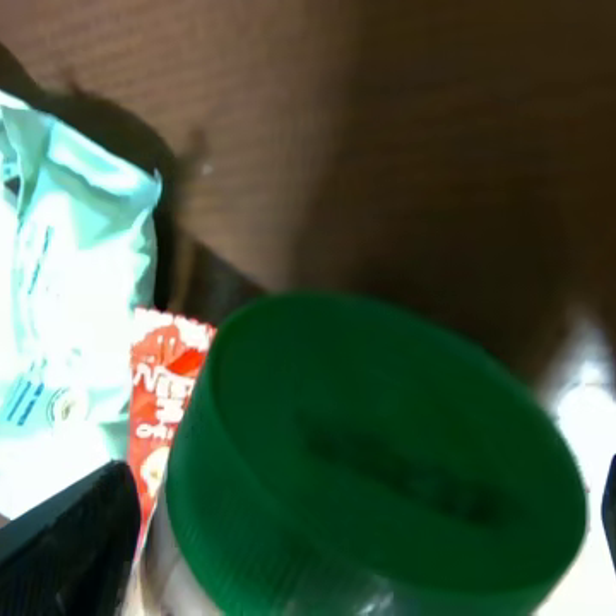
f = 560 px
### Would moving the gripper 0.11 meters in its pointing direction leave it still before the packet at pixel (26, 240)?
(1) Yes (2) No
(2) No

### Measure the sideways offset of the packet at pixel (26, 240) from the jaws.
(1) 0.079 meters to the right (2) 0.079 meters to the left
(2) 0.079 meters to the left

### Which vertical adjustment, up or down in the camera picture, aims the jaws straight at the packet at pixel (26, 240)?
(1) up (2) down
(1) up

